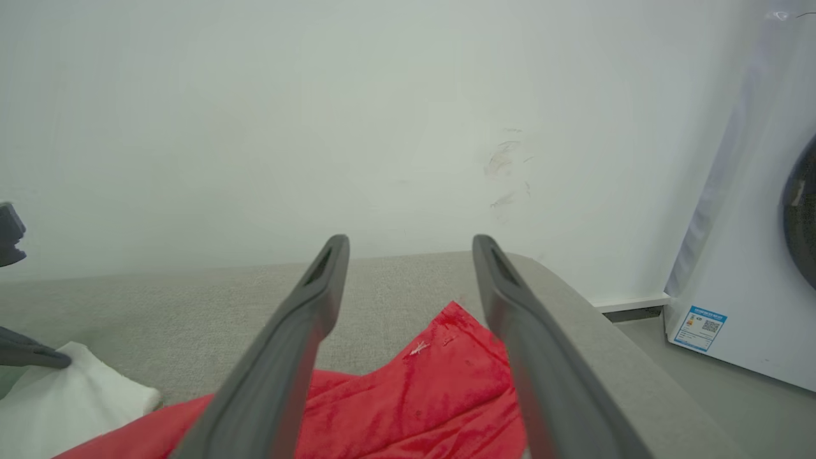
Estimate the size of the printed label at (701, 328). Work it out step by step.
Real size ≈ 7.1 cm
Edge pixels: (685, 320), (715, 336)
Size in pixels = sqrt((715 - 685)^2 + (336 - 320)^2) = 34 px
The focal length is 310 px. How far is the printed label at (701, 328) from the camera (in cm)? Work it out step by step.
Depth = focal length * real size / size in pixels = 310 * 7.1 / 34 = 64.7 cm
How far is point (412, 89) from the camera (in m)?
0.537
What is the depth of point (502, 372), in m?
0.264
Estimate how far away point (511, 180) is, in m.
0.633
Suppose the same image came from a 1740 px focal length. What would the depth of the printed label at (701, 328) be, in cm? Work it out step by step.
Depth = focal length * real size / size in pixels = 1740 * 7.1 / 34 = 363.4 cm
